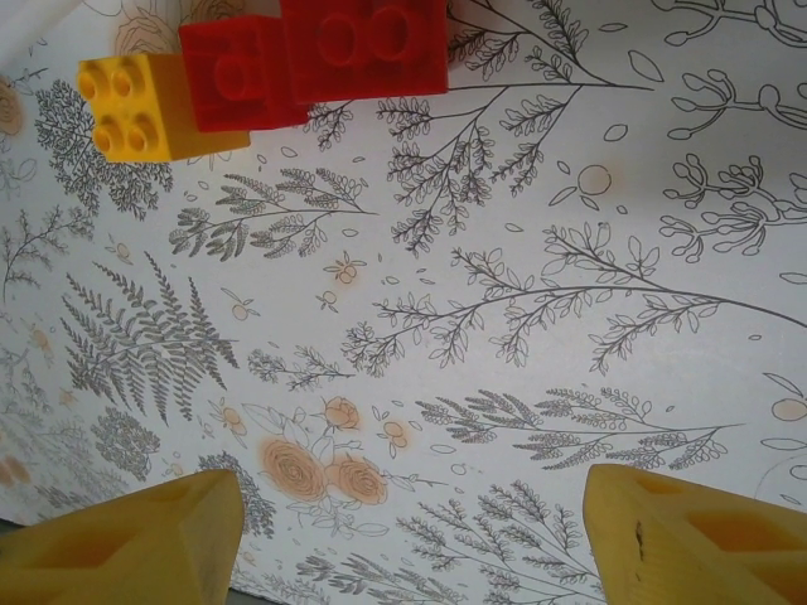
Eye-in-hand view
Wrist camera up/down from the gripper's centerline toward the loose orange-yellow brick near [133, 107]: up
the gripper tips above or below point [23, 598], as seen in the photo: above
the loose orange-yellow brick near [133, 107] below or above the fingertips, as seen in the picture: above
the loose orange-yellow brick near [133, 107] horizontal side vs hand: left
